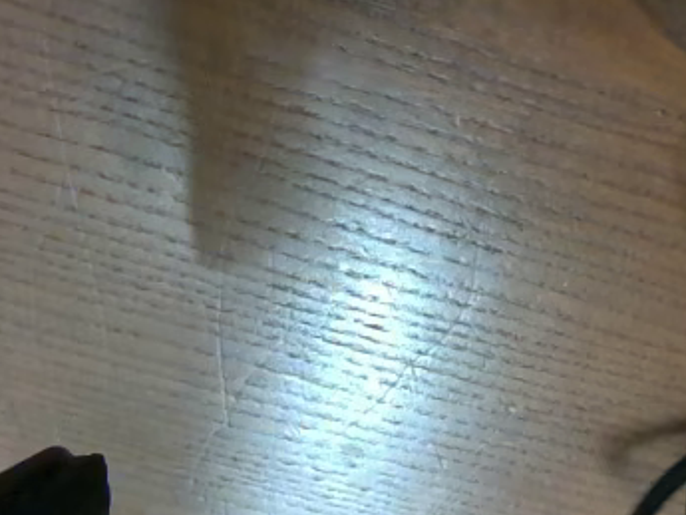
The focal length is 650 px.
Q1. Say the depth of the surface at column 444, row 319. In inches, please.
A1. 5.1 inches

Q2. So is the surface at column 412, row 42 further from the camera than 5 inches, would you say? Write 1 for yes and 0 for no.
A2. 0

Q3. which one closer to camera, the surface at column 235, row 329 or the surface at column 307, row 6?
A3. The surface at column 307, row 6

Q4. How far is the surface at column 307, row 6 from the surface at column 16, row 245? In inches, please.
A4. 2.9 inches

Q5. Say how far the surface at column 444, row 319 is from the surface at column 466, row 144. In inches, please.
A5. 1.5 inches

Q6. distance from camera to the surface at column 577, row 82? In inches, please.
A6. 4.0 inches

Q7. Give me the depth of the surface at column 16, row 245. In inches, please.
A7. 5.1 inches

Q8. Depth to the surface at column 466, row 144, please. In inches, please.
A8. 4.3 inches

